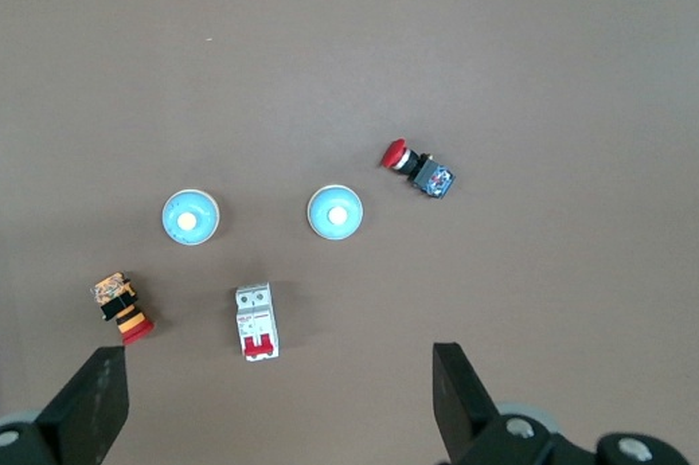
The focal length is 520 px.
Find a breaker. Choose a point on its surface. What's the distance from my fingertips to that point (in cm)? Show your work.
Where the fingertips would meet: at (279, 354), depth ~ 16.4 cm
Breaker: at (254, 321), depth ~ 54.9 cm
Ahead = object depth - fingertip depth = 54.9 - 16.4 = 38.5 cm
Right of the fingertips ~ -5.1 cm
Down from the fingertips ~ 10.6 cm
Total distance = sqrt(ahead**2 + right**2 + down**2) = sqrt(38.5**2 + (-5.1)**2 + 10.6**2) = 40.3 cm
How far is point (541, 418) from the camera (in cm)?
63.5
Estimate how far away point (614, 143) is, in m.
0.63
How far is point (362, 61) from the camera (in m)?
0.61
